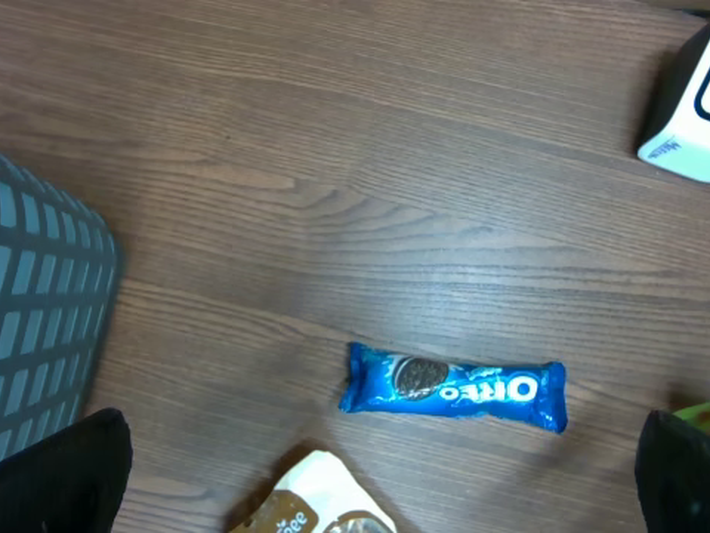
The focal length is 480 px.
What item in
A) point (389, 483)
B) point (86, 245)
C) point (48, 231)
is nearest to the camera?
point (48, 231)

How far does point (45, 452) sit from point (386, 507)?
0.402 meters

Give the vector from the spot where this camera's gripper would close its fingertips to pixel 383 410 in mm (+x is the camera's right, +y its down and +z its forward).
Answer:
(21, 86, 303)

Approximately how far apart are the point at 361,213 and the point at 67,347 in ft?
0.825

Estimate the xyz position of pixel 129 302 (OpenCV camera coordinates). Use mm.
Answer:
(-199, 32, 434)

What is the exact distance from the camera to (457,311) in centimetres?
43.6

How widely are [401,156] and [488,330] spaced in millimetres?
180

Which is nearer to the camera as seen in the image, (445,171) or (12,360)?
(12,360)

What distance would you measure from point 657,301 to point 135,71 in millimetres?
532

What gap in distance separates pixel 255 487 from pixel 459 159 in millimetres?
349

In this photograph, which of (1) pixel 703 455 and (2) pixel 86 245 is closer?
(1) pixel 703 455

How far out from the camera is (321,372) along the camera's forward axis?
0.432m

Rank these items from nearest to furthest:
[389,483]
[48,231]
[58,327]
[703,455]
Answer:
1. [703,455]
2. [48,231]
3. [58,327]
4. [389,483]

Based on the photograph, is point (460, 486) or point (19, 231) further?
point (460, 486)

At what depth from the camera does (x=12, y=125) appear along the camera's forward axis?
44.5 centimetres

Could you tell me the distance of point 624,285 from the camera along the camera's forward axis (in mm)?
439

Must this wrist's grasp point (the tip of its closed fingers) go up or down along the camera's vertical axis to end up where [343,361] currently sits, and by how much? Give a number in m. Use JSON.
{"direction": "down", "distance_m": 0.052}

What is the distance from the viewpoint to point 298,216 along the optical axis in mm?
441

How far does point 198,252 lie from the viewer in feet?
1.437

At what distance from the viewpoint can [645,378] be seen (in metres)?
0.433

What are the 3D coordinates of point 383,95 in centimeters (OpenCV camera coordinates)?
(2.8, -16.0, 45.0)

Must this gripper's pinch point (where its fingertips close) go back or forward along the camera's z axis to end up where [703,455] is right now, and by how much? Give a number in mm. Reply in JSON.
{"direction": "back", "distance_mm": 23}

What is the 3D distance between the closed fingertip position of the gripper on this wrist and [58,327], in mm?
296

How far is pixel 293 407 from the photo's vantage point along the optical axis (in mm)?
429

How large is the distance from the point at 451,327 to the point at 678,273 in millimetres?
225

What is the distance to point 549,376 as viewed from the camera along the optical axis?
1.326 feet

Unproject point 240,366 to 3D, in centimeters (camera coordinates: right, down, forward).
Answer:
(-10.1, 8.9, 43.2)
